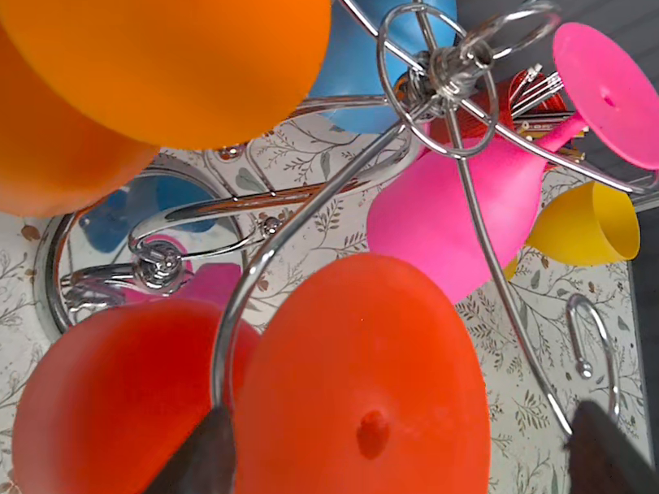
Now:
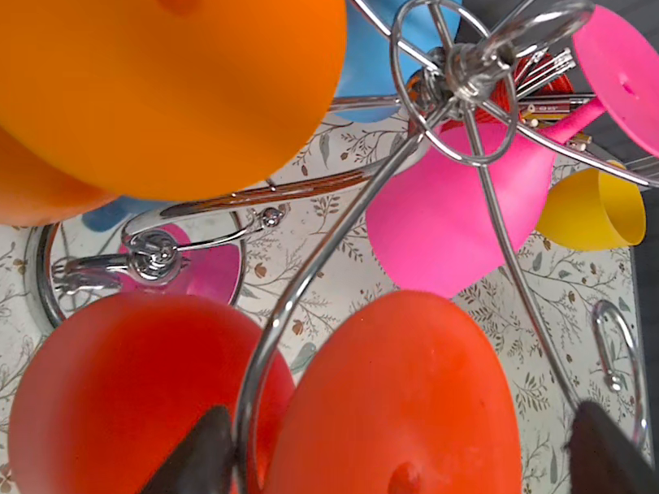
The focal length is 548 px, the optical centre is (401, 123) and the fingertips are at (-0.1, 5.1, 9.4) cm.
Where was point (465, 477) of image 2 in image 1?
[434, 433]
